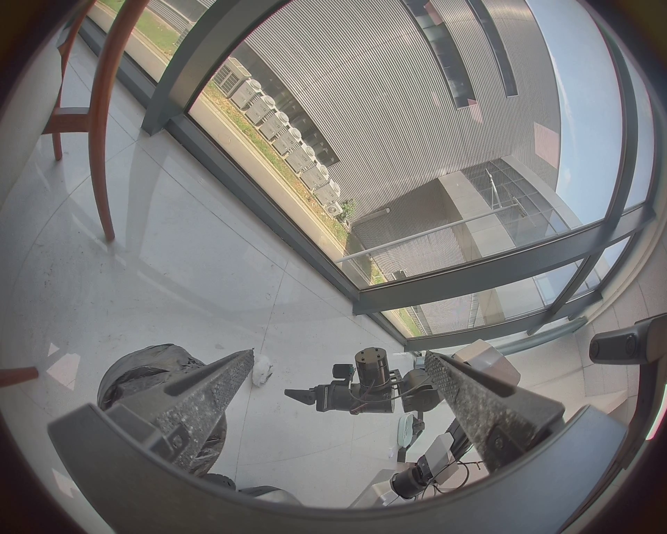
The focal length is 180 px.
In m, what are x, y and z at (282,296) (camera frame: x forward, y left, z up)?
(0.726, 0.207, -0.115)

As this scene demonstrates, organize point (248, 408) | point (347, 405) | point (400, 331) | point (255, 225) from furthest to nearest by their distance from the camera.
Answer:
1. point (400, 331)
2. point (255, 225)
3. point (248, 408)
4. point (347, 405)

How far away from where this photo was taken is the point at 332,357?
898 millimetres

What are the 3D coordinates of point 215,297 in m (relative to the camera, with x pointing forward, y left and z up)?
(0.492, 0.362, -0.089)

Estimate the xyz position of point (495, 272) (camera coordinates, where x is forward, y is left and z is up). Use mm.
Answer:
(825, -946, -24)

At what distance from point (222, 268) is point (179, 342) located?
0.860ft

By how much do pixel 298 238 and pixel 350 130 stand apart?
1.565 ft

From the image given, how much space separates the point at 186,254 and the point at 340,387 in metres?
0.539

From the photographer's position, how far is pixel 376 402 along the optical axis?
0.291 metres

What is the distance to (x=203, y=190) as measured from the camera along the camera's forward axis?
0.500 m

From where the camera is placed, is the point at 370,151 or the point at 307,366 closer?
the point at 370,151

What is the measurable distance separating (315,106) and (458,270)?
107.4cm

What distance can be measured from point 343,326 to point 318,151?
0.902 m

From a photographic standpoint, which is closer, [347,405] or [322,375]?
[347,405]

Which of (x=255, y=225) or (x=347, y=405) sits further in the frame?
(x=255, y=225)

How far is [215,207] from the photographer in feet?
1.762

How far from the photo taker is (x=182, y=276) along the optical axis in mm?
416

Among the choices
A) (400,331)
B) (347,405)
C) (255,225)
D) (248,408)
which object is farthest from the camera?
(400,331)

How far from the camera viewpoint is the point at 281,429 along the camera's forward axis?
54.2 cm

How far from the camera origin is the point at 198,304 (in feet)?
1.459

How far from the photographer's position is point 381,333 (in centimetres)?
151.8

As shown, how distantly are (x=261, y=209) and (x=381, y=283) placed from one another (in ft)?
2.796

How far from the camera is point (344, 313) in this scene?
1.090m
